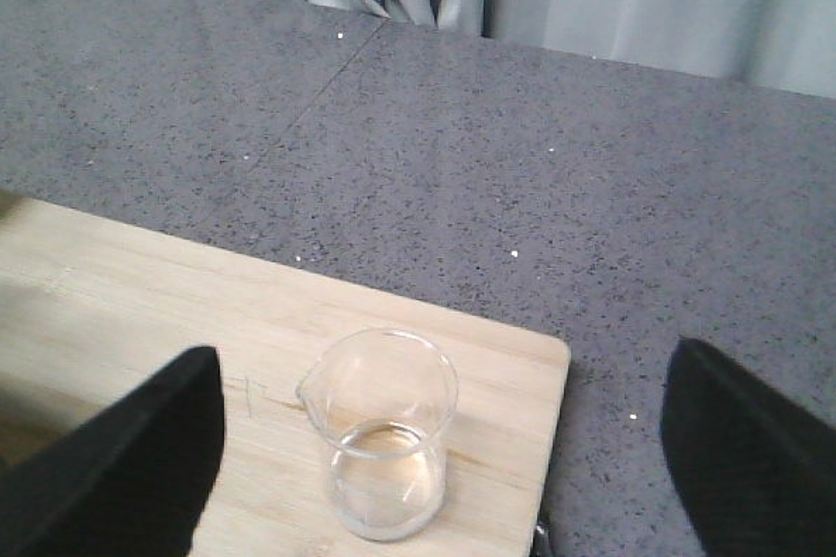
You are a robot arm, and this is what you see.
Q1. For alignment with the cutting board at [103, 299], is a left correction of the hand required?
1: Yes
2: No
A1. 1: Yes

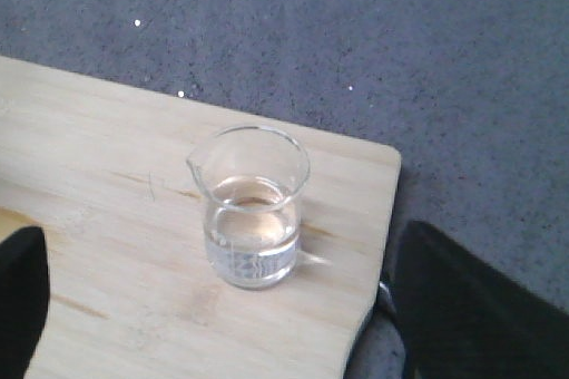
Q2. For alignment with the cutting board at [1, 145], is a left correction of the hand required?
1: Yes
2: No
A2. 1: Yes

